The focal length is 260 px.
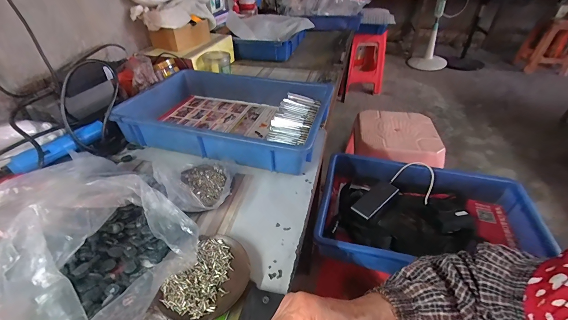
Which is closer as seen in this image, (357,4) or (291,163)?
(291,163)

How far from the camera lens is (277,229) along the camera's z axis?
41.2 centimetres

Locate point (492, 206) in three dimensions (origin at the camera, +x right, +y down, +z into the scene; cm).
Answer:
(50.4, 11.2, 63.9)

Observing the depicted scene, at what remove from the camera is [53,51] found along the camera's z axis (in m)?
0.591

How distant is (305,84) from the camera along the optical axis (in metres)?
0.676

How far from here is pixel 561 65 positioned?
6.158ft

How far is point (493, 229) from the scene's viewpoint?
0.579 m

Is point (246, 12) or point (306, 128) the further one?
point (246, 12)

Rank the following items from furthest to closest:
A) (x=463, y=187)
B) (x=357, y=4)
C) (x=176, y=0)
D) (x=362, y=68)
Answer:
(x=362, y=68) → (x=357, y=4) → (x=176, y=0) → (x=463, y=187)

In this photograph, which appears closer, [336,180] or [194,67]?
[336,180]

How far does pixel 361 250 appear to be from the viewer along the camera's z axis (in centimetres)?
47.8

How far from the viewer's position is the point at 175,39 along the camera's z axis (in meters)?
0.801

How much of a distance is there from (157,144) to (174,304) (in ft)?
1.182

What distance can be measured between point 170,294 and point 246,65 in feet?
2.989

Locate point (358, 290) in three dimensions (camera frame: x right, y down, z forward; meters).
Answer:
(0.196, 0.345, 0.698)

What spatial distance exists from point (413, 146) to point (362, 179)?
36.4cm

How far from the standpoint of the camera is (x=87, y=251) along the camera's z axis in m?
0.356

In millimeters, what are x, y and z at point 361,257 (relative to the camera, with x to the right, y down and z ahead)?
(145, 182, 492)

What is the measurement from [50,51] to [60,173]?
1.178 feet

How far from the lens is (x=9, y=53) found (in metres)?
0.520

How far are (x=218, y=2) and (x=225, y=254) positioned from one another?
1016 millimetres

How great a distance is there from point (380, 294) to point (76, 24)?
85.0 centimetres

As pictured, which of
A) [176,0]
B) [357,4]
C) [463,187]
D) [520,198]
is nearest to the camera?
[520,198]
